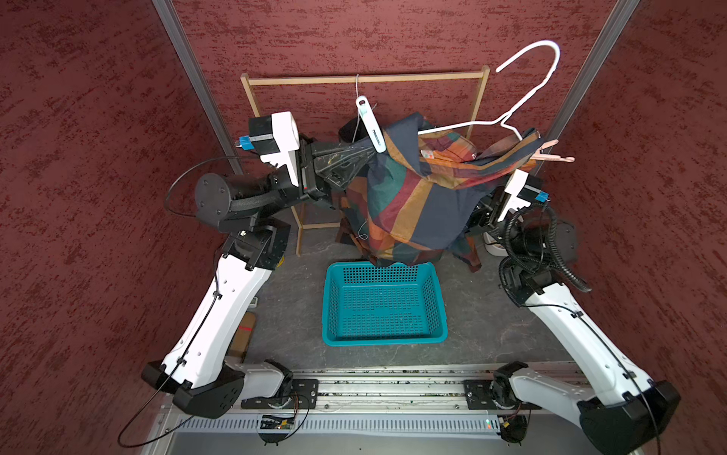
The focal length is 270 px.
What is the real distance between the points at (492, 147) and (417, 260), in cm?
35.2
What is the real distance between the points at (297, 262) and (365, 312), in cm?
31.8
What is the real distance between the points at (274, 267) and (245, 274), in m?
0.050
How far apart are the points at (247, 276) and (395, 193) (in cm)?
24.4
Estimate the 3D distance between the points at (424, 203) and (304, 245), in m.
0.738
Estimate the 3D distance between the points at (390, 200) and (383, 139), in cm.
9.0
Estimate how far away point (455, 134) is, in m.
0.392
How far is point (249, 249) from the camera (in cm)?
41.1
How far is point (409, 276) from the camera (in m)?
0.943
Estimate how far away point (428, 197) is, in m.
0.431
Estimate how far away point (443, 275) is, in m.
0.994
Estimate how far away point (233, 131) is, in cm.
101.2
